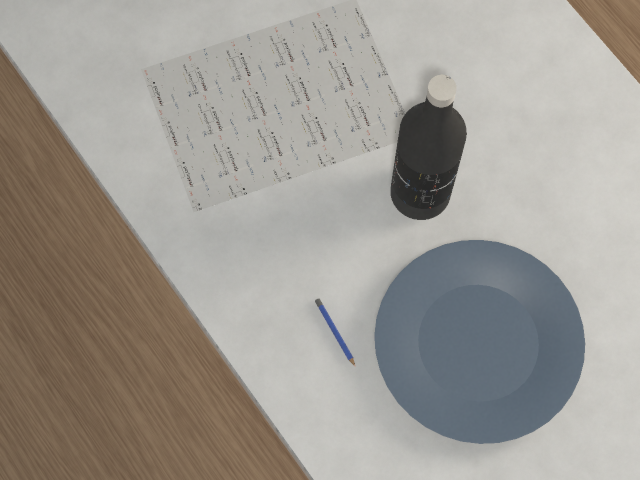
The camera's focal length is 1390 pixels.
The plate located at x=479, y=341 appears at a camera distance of 167 centimetres.
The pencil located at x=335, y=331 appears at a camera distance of 167 centimetres.
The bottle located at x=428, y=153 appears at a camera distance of 154 centimetres.
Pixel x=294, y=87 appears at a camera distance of 179 centimetres.
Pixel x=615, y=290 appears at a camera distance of 170 centimetres.
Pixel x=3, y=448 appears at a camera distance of 235 centimetres.
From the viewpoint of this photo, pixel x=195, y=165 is 175 centimetres away.
